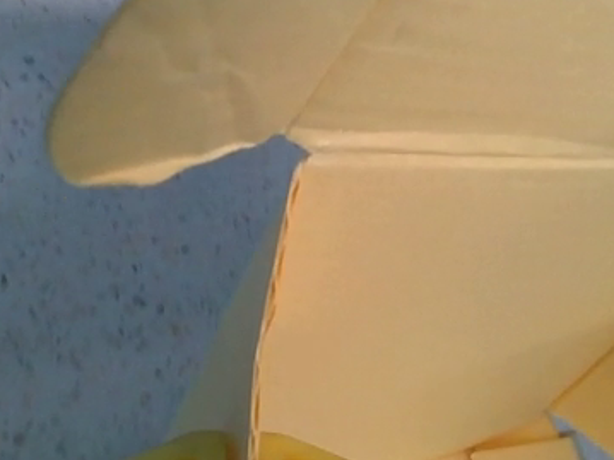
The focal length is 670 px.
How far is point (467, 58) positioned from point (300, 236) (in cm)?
3.1

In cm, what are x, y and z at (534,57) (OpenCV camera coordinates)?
(2.5, -1.9, 7.7)

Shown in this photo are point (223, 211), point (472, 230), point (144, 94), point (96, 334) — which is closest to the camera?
point (144, 94)

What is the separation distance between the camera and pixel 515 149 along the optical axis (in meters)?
0.094

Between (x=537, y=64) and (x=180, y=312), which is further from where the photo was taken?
(x=180, y=312)

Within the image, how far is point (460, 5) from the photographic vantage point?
0.216 feet

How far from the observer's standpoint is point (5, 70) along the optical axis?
23.9 cm

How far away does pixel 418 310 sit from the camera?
0.119m

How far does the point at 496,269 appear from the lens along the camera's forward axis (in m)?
0.119

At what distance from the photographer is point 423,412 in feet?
0.519

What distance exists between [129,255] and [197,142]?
0.170 m

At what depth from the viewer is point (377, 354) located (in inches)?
4.96

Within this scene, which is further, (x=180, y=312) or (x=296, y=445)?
(x=180, y=312)

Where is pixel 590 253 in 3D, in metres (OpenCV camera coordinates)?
(0.052, 0.004, 0.129)

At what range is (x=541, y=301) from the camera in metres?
0.137

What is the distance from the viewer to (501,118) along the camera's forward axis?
0.283ft

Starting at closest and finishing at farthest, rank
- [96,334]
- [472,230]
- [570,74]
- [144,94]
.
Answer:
[144,94], [570,74], [472,230], [96,334]

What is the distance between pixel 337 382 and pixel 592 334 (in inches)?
2.70

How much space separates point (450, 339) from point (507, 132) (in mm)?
56

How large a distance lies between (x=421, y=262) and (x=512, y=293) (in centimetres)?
3.0

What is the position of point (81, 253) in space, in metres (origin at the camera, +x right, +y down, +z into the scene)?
(-0.077, 0.008, 0.220)

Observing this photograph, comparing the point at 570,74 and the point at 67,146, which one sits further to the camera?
the point at 570,74
